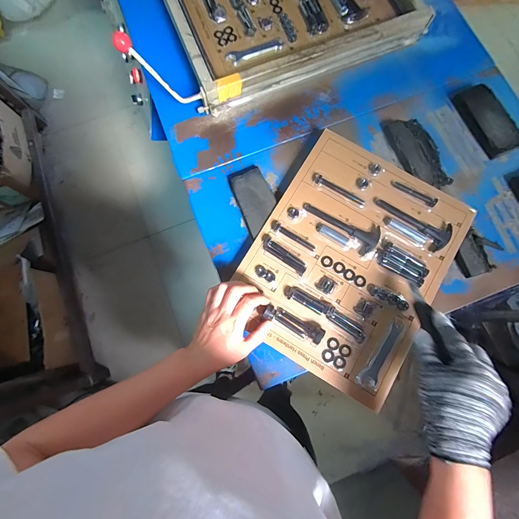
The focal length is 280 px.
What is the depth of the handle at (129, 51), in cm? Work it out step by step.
Edges: (112, 34), (208, 110)
Real size parallel to the image plane ≈ 22.0 cm
Size in pixels = √((208 - 112)² + (110 - 34)²) = 122 px
Depth = focal length × real size / size in pixels = 280 × 22.0 / 122 = 50.5 cm
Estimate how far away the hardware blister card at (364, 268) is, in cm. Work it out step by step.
Edges: (402, 170), (296, 363)
Real size parallel to the image plane ≈ 37.6 cm
Size in pixels = √((402 - 296)² + (363 - 170)²) = 220 px
Depth = focal length × real size / size in pixels = 280 × 37.6 / 220 = 47.9 cm
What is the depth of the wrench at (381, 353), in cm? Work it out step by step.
Edges: (394, 321), (364, 387)
Real size parallel to the image plane ≈ 11.3 cm
Size in pixels = √((394 - 364)² + (387 - 321)²) = 72 px
Depth = focal length × real size / size in pixels = 280 × 11.3 / 72 = 43.9 cm
